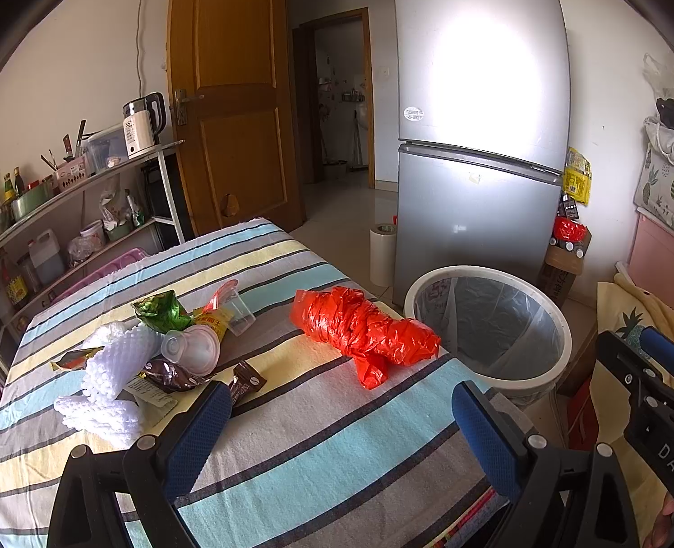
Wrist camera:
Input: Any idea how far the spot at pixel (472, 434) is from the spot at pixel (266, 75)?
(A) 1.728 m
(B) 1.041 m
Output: A
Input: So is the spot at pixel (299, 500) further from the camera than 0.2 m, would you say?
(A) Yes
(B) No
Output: B
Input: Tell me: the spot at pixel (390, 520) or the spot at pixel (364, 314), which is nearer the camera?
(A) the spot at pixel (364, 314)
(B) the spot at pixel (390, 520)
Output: B
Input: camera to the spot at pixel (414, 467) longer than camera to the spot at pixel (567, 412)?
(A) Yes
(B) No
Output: B
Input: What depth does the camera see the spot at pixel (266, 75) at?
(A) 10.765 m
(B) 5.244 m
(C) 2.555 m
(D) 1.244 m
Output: D
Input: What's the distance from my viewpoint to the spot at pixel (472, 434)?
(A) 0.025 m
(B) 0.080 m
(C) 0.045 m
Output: B
